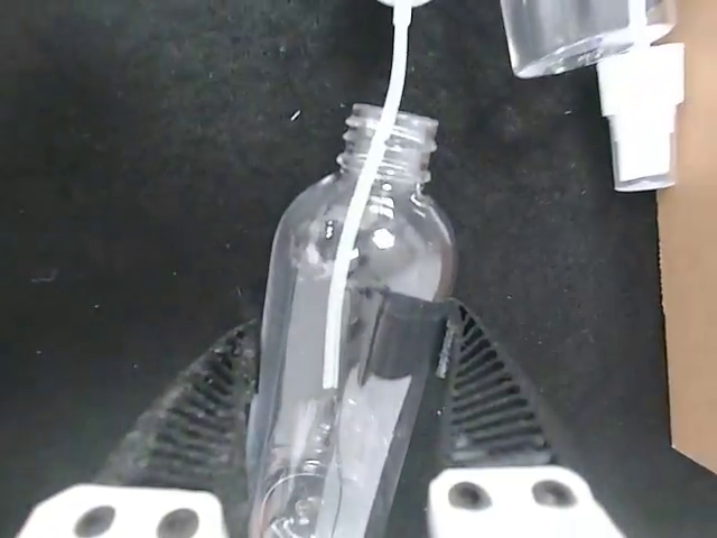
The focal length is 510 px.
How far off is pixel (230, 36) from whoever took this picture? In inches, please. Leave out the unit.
5.7
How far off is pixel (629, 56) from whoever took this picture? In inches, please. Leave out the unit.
5.9
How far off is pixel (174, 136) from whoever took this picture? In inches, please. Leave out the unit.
5.7
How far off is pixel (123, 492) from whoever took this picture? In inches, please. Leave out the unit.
3.0
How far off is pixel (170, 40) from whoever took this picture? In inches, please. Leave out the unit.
5.6
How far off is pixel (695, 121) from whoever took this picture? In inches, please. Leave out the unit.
5.8
